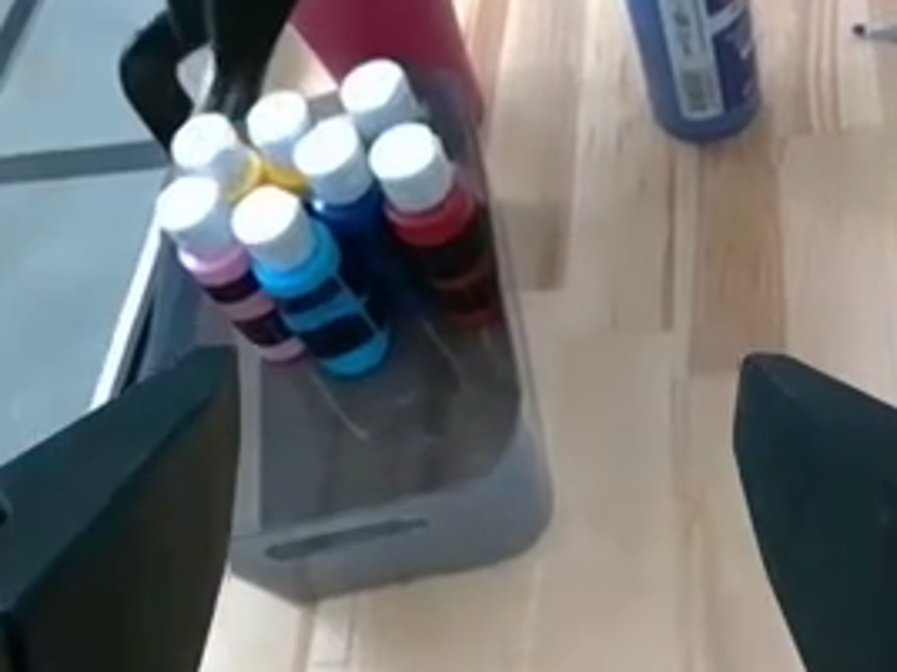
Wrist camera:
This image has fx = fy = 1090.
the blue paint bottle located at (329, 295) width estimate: 3.5 cm.
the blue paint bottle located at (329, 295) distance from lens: 43.8 cm.
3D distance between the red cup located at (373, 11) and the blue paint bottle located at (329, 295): 12.0 cm.
